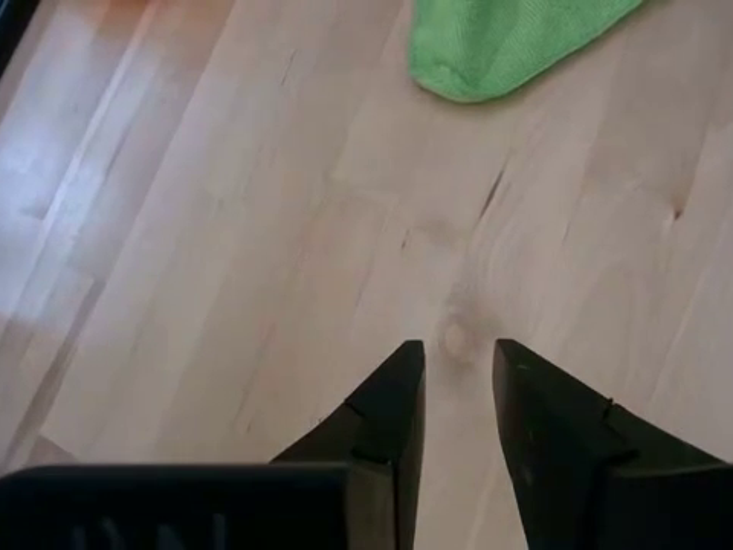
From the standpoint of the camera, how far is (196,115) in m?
0.36

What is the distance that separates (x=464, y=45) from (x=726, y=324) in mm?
200

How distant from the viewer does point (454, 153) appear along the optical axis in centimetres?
27.2

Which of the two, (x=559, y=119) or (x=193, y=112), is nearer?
(x=559, y=119)

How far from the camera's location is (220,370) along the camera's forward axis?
0.30 meters

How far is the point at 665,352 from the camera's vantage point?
0.20 meters

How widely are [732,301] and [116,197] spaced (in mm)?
386

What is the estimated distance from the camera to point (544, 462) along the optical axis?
0.226 feet

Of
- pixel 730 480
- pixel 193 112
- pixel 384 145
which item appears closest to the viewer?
pixel 730 480

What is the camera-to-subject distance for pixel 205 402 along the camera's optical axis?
295mm

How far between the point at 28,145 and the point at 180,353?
261mm

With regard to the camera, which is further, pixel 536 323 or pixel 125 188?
pixel 125 188

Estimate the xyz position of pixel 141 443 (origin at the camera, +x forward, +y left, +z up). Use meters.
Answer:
(0.306, 0.135, -0.101)

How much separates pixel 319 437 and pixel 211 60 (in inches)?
14.70

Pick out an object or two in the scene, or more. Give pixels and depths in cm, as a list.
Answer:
- green towel (509,45): 27.3 cm

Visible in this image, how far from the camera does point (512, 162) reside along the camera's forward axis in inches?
10.10

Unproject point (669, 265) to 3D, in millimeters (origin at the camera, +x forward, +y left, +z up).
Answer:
(213, -138, 5)

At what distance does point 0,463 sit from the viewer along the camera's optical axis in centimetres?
34.8
